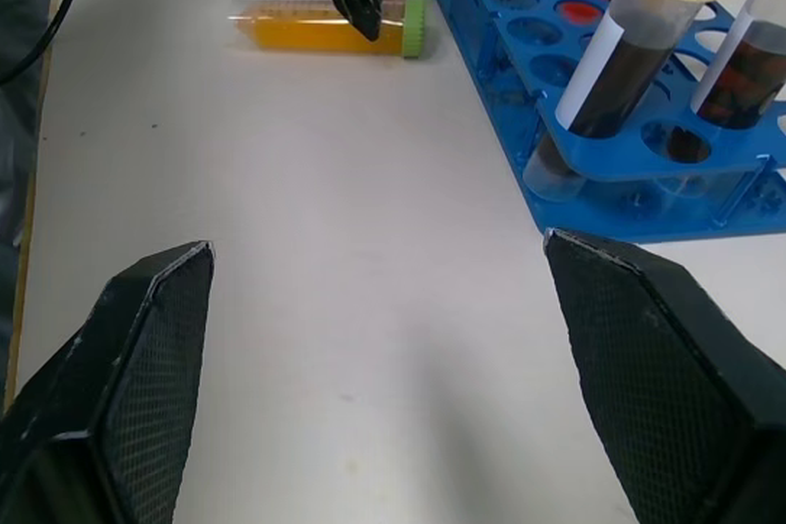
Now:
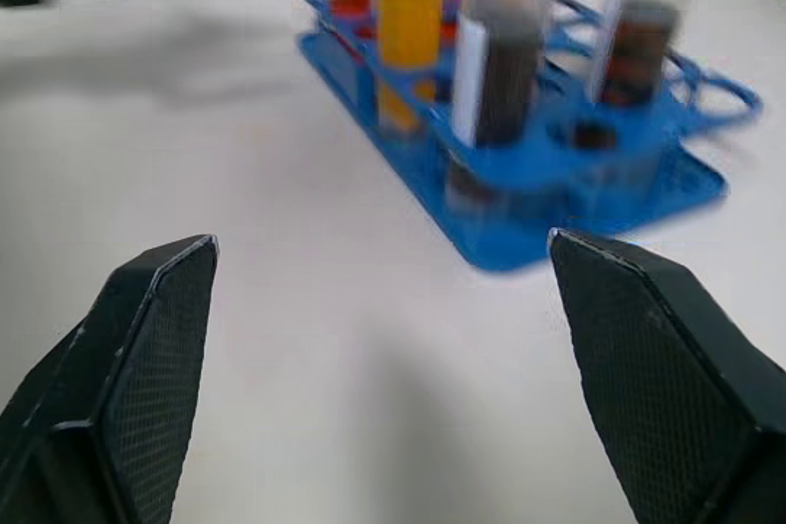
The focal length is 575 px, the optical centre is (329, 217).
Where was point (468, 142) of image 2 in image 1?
[566, 126]
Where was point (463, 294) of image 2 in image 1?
[526, 254]
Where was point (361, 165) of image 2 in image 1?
[467, 119]
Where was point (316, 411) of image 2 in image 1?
[382, 315]
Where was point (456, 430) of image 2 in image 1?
[488, 358]
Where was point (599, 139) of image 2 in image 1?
[691, 150]
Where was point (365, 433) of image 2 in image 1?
[416, 341]
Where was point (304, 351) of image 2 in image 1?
[383, 267]
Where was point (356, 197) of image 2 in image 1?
[456, 148]
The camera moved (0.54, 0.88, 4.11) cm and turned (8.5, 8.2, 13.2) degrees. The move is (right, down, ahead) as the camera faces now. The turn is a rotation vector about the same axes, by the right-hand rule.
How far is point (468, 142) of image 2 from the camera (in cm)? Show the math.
In image 1: (566, 126)
Lens distortion: small
Corrected for the turn = (566, 126) rotated by (-8.5, -8.2, -13.2) degrees = (456, 174)
Parallax in y = 174 - 142 = 32 px
Pixels from centre = 174 - 217 = -43 px
Depth = (focal length · move down - pixels from centre · move ahead) / parallax = (575 · 0.88 - (-43) · 4.11) / 32 = (506 - (-176.73)) / 32 = 682.73 / 32 = 21.3 cm
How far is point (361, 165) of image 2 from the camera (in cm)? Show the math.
In image 1: (467, 119)
Lens distortion: small
Corrected for the turn = (467, 119) rotated by (-8.5, -8.2, -13.2) degrees = (366, 187)
Parallax in y = 187 - 165 = 22 px
Pixels from centre = 187 - 217 = -30 px
Depth = (focal length · move down - pixels from centre · move ahead) / parallax = (575 · 0.88 - (-30) · 4.11) / 22 = (506 - (-123.3)) / 22 = 629.3 / 22 = 28.6 cm
